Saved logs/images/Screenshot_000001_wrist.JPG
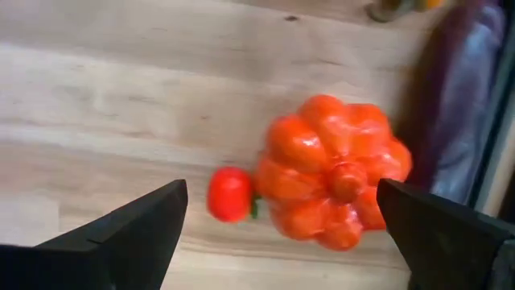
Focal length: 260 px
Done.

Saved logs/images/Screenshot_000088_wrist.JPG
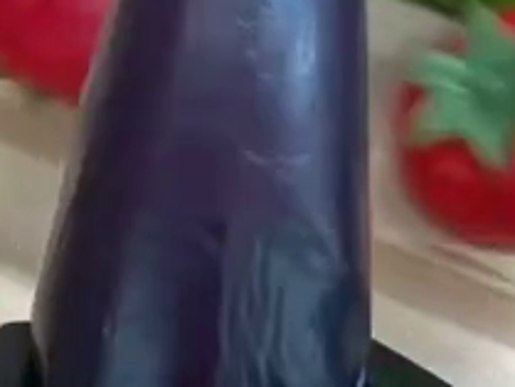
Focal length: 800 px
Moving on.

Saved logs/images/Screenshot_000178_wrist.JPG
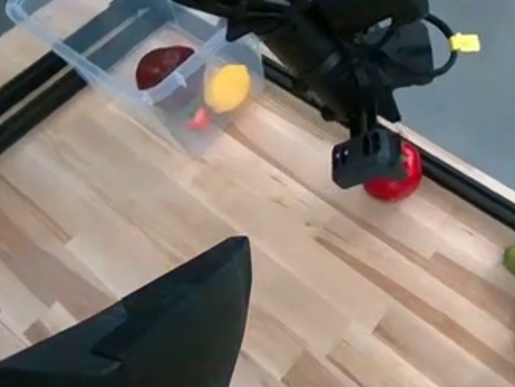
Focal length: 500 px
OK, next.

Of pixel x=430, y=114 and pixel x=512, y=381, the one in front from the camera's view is pixel x=512, y=381.
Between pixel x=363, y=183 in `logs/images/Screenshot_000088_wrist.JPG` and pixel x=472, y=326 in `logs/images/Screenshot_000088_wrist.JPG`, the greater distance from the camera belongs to pixel x=472, y=326 in `logs/images/Screenshot_000088_wrist.JPG`.
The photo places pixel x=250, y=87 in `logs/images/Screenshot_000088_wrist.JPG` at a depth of 8.6 centimetres.
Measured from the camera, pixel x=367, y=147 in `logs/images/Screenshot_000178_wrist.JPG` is 40.5 centimetres away.
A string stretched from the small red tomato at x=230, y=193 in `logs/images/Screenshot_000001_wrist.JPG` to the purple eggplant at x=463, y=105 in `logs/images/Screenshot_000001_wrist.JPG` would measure 14.4 centimetres.
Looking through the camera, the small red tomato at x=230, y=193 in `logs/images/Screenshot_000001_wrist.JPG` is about 16.3 centimetres away.
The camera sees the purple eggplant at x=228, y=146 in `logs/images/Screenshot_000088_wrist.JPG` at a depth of 8.3 centimetres.
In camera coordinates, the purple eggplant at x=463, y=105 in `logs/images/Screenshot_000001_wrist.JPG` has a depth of 14.6 centimetres.
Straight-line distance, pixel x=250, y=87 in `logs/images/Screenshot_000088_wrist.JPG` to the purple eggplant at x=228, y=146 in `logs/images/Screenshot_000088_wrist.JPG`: 0.7 centimetres.
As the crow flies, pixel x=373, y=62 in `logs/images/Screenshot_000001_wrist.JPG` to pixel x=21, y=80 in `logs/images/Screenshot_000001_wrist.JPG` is 21.5 centimetres.
